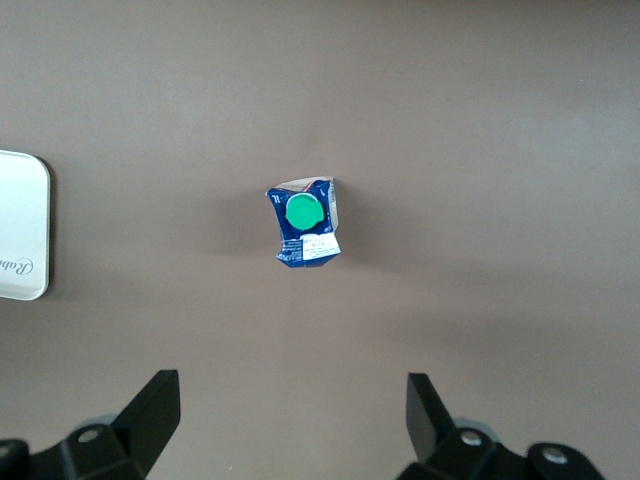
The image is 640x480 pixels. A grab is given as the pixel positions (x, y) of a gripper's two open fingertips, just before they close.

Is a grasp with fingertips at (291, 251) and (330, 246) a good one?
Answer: No

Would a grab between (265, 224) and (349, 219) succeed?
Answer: Yes

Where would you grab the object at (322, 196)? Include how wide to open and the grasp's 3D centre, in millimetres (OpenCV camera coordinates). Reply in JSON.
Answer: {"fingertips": [[272, 229], [344, 218]], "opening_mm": 72, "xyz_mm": [-14, -17, 382]}

